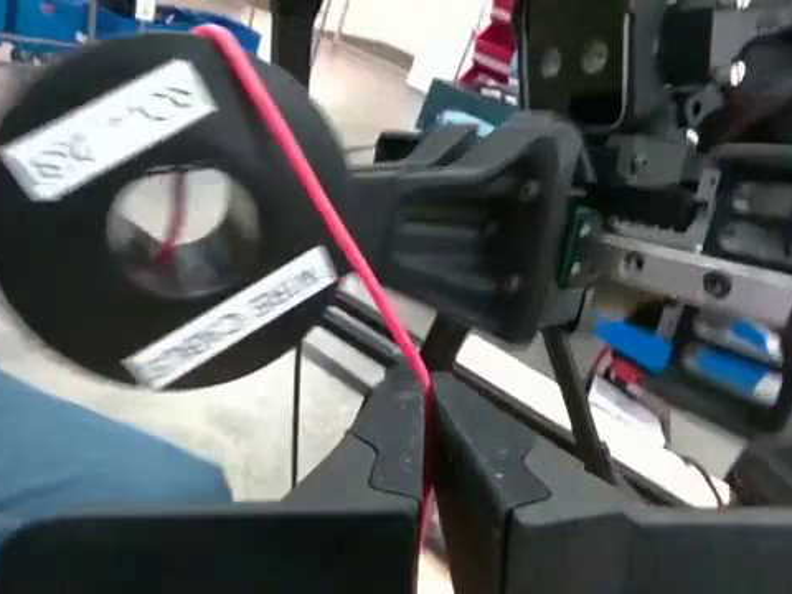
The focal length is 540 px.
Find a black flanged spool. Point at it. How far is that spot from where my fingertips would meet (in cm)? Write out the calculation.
Where the fingertips would meet: pixel (427, 390), depth ≈ 10.9 cm
Black flanged spool: pixel (88, 311), depth ≈ 9.4 cm
Forward = object depth - fingertip depth = 9.4 - 10.9 = -1.5 cm
Right of the fingertips ≈ -6.1 cm
Down from the fingertips ≈ -1.7 cm
Straight-line distance = √(forward² + right² + down²) = √((-1.5)² + (-6.1)² + (-1.7)²) = 6.5 cm
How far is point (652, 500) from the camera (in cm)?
58.3
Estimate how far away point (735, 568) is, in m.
0.036
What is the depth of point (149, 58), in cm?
8.2
